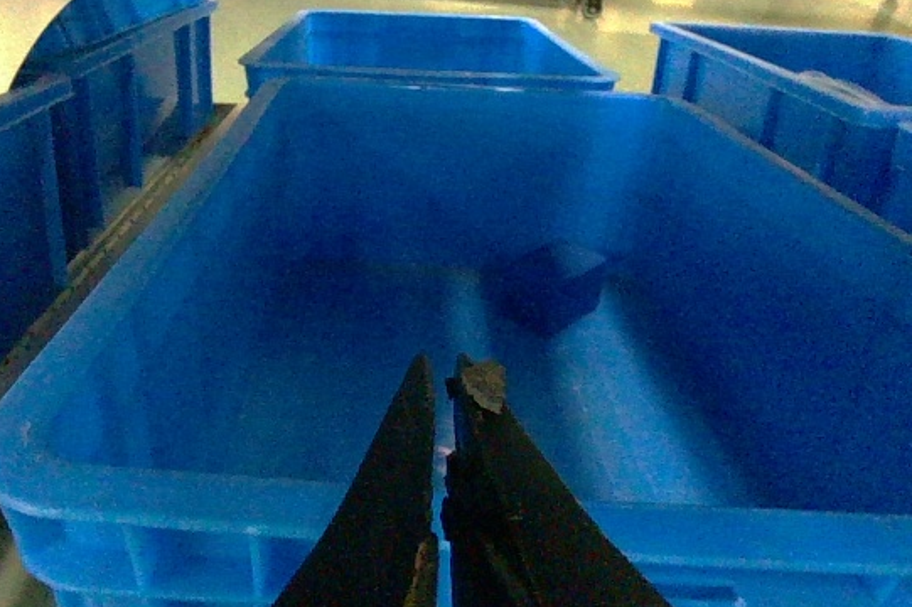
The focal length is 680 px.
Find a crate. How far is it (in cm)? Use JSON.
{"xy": [396, 48], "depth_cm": 94.9}
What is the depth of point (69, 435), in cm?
17.3
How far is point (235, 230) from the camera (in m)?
0.36
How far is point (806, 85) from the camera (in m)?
0.58
